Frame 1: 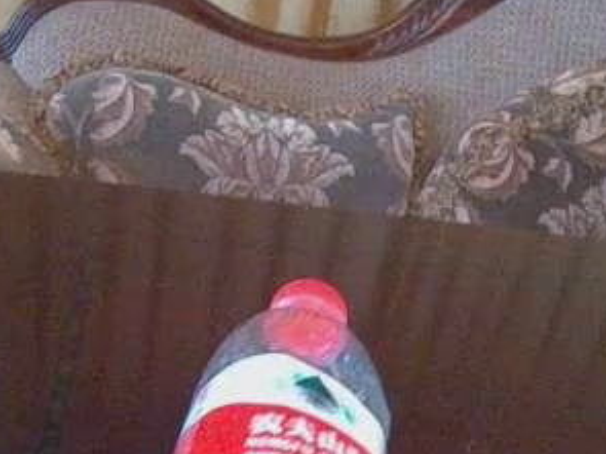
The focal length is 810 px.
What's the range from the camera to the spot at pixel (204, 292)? Around 16.0 in.
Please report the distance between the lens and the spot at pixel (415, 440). Around 12.8 in.
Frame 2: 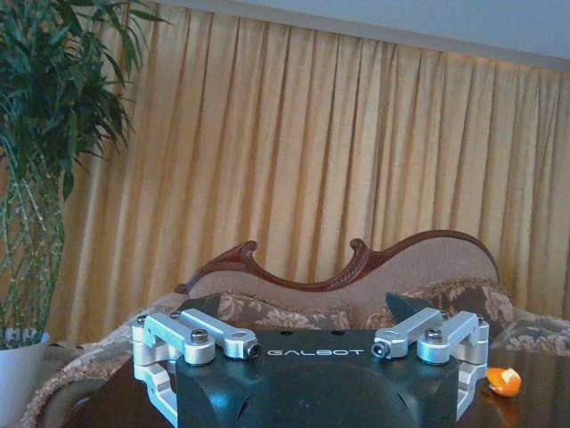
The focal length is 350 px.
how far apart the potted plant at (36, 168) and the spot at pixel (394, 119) Around 82.9 in.
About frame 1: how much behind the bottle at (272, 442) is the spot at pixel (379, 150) Around 52.1 in.
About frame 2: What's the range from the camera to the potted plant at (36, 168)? Around 61.0 in.
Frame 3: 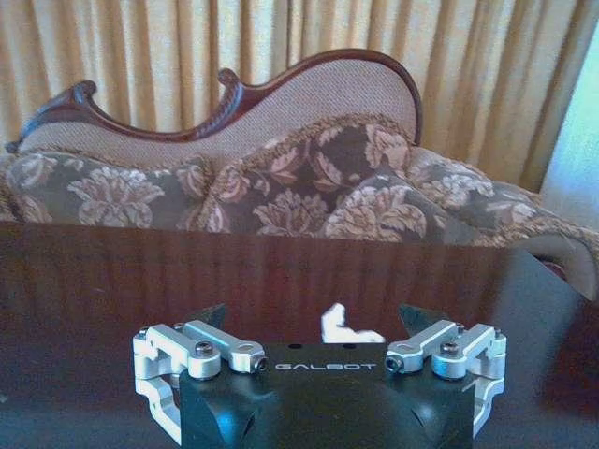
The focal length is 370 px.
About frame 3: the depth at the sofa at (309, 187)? Around 50.4 in.
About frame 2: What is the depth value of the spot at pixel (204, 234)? Around 90.3 in.
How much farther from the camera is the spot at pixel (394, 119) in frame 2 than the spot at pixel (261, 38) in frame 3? 24.2 in.
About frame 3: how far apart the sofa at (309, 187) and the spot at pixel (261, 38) Around 38.4 in.
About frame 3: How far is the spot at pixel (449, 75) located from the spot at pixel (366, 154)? Around 42.6 in.
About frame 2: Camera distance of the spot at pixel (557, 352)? Around 45.4 in.
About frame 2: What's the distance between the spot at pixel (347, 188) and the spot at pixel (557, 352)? Around 56.5 in.
